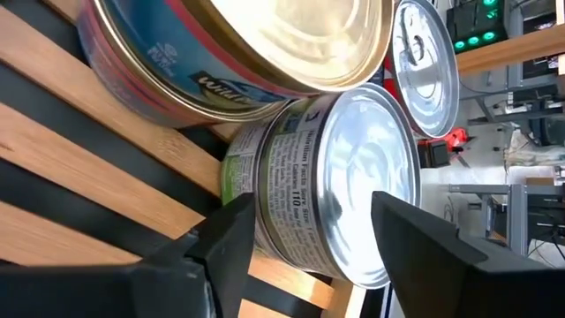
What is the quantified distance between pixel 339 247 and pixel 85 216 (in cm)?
9.6

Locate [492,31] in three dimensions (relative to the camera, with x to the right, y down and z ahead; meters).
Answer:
(1.837, -1.099, 2.474)

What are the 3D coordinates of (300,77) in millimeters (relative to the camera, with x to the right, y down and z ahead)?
(5, -19, 67)

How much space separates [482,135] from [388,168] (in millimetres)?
3971

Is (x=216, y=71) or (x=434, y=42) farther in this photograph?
(x=434, y=42)

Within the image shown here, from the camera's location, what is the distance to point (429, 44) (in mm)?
179

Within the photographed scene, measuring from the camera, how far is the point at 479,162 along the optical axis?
3276 mm

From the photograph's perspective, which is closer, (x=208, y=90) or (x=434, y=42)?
(x=208, y=90)

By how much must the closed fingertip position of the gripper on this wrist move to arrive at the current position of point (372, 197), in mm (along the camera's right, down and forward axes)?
(23, -4, -5)

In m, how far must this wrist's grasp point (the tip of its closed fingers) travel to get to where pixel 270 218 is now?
0.017

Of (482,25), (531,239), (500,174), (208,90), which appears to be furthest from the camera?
(500,174)

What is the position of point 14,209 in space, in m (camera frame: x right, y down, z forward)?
(-0.088, 0.017, 0.094)

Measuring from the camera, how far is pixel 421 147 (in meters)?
1.647

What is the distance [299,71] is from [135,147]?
8.6cm

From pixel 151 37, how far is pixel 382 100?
0.321ft

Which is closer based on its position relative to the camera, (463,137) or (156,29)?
(156,29)

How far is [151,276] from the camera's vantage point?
0.043m

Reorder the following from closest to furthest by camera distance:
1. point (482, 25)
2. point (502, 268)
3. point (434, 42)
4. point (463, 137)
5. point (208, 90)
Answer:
point (502, 268) → point (208, 90) → point (434, 42) → point (463, 137) → point (482, 25)

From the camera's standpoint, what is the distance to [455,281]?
6.0cm

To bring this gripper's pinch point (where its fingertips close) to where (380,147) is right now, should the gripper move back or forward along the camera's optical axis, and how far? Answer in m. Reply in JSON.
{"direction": "forward", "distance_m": 0.020}

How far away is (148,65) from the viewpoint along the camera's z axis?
80 mm

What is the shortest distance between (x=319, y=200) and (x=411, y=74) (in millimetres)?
106

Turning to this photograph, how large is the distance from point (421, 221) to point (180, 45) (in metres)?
0.076

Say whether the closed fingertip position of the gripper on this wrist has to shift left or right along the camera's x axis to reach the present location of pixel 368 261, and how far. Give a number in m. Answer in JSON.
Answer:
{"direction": "right", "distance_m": 0.025}

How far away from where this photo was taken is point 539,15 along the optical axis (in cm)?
237.2

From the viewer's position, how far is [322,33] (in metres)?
0.074

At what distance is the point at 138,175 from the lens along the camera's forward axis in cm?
12.1
